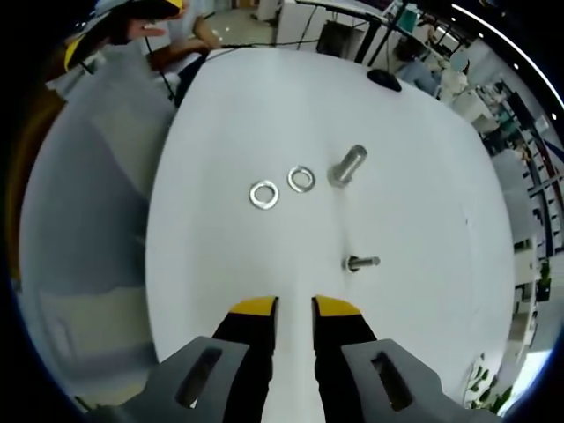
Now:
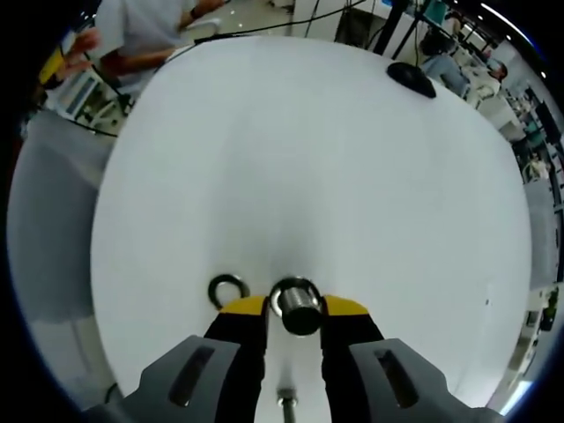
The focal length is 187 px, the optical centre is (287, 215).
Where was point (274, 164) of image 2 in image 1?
[316, 118]
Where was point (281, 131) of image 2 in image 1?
[315, 104]
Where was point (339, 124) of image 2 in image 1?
[345, 103]
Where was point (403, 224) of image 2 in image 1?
[388, 151]
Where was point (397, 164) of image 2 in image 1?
[379, 124]
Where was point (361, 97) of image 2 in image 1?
[354, 91]
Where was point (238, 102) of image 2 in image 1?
[285, 88]
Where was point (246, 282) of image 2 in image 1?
[314, 170]
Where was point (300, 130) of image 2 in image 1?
[325, 105]
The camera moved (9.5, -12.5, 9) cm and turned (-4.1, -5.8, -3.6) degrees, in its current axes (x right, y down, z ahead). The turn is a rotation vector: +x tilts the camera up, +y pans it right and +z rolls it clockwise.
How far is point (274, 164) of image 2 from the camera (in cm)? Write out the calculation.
In image 1: (316, 118)
Lens distortion: too large to triangulate
Depth ≈ 16.1 cm
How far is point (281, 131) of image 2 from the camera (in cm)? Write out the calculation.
In image 1: (315, 104)
Lens distortion: too large to triangulate
Depth ≈ 16.9 cm
